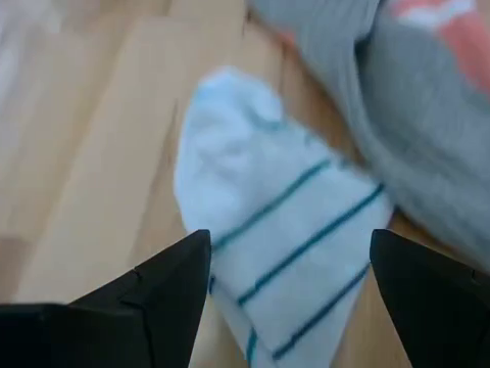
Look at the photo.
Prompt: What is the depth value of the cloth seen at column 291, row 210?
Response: 5.1 inches

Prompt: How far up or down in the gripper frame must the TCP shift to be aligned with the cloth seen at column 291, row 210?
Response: 0.1 inches up

